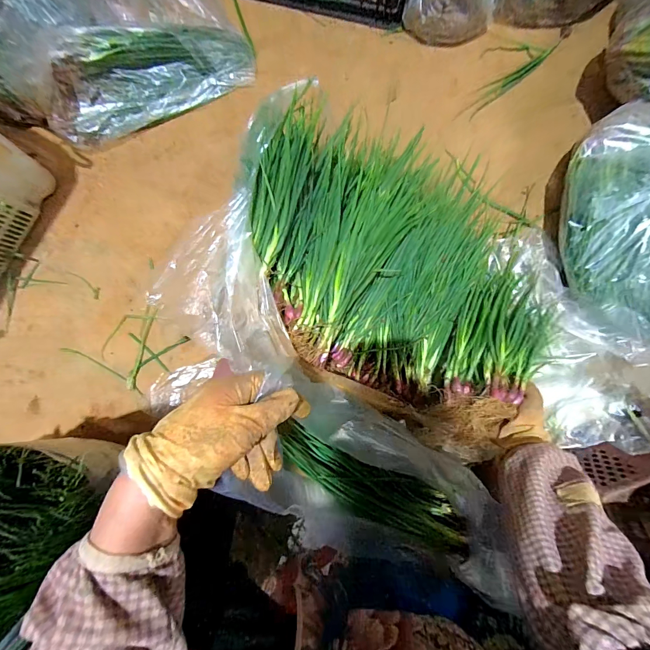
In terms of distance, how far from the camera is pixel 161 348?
2.295 feet

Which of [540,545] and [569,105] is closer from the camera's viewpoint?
[540,545]

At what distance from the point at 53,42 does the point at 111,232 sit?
0.33 m

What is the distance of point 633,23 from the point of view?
0.59 meters

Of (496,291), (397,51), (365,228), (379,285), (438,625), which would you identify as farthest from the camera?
(397,51)

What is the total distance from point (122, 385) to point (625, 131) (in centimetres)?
102.1

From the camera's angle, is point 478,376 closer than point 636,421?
Yes

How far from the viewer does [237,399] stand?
0.24 m

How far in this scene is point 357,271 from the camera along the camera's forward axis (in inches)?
20.20

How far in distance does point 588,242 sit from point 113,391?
0.93 m

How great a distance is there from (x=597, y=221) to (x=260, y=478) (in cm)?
66.1

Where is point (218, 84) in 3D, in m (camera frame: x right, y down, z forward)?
(-0.228, -0.510, 0.724)

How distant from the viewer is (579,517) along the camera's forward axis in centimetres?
31.8

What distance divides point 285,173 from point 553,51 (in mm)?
660

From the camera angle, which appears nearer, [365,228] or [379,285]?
[365,228]

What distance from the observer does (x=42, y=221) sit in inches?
28.36

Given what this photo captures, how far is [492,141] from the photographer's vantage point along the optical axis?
2.428 ft

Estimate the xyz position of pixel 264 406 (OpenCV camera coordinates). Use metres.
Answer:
(-0.045, 0.060, 0.248)

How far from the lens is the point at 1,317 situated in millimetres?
699

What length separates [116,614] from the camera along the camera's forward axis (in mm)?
191

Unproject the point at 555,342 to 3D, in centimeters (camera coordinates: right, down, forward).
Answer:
(42.8, 3.3, 65.1)

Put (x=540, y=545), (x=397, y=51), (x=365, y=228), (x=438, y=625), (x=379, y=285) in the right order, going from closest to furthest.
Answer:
(x=540, y=545) → (x=438, y=625) → (x=365, y=228) → (x=379, y=285) → (x=397, y=51)

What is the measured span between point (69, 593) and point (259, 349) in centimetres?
30.7
